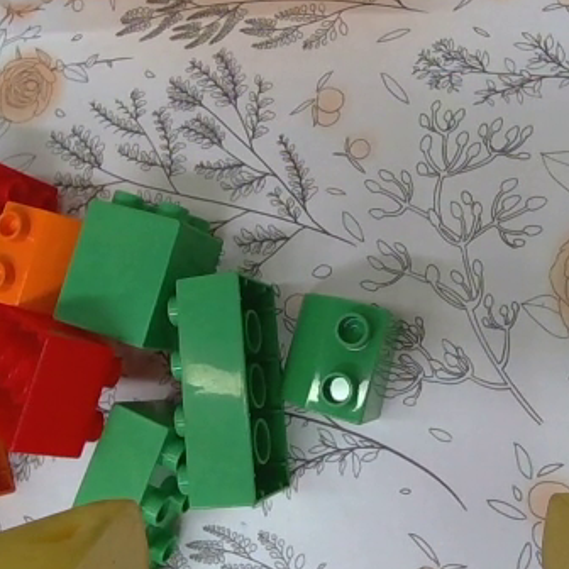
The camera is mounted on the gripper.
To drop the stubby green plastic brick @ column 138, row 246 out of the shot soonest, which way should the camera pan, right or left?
right
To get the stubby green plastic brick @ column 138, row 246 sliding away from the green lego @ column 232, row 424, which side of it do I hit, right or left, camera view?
right
